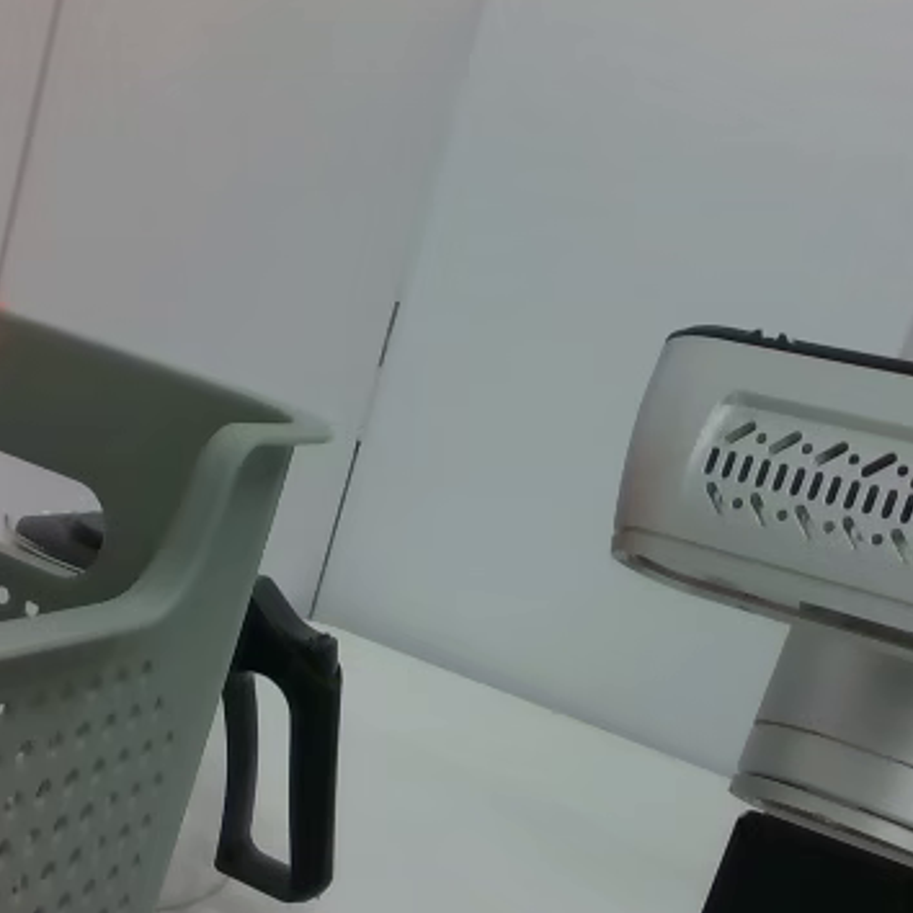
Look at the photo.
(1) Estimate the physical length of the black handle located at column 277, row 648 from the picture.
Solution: 99 mm or so.
